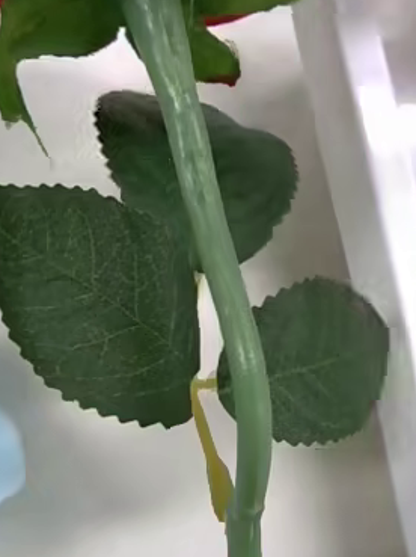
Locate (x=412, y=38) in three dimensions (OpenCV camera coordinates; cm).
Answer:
(6.5, -7.6, 18.8)

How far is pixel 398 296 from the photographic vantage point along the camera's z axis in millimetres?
142

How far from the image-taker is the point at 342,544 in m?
0.17

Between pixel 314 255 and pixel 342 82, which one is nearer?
pixel 342 82

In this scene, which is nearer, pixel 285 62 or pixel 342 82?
pixel 342 82

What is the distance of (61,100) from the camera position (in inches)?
7.11

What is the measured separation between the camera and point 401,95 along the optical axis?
188 mm

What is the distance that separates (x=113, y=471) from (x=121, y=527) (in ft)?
0.05

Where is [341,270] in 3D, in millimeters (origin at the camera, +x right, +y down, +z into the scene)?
(41, -2, 182)

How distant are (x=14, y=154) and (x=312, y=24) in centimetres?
9.2

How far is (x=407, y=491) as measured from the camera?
147mm

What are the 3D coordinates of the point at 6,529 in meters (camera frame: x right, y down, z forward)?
(-0.057, 0.071, 0.166)

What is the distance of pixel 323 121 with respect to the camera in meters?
0.16

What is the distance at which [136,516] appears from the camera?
16.9 centimetres

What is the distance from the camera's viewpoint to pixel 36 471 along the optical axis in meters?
0.17

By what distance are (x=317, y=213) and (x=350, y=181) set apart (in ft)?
0.10

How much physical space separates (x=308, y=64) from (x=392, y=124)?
3.0 cm

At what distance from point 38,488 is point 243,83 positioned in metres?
0.14

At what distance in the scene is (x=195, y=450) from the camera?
0.17 meters

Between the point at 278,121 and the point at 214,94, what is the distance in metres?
0.02
